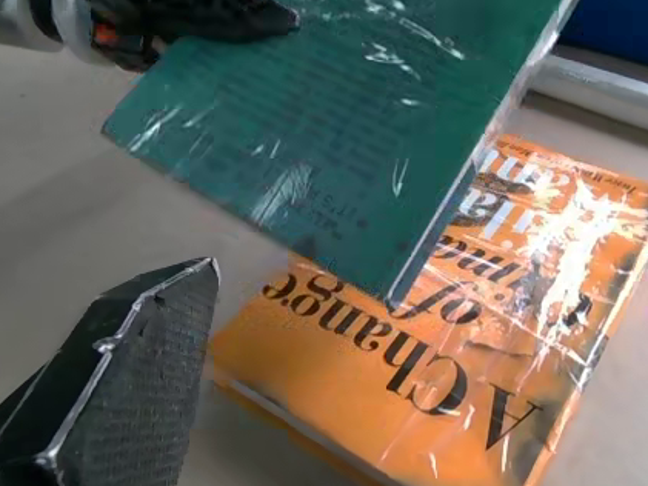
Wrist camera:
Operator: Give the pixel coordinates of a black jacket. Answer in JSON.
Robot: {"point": null}
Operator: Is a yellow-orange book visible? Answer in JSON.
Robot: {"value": true}
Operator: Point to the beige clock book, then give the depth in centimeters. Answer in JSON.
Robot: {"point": null, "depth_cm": null}
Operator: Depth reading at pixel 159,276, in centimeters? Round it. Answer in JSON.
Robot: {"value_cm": 9}
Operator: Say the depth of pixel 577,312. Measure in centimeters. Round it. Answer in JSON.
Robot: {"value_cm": 25}
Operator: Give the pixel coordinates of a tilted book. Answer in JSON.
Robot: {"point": [370, 69]}
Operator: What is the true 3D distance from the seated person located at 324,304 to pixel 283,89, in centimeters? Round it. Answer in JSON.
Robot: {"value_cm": null}
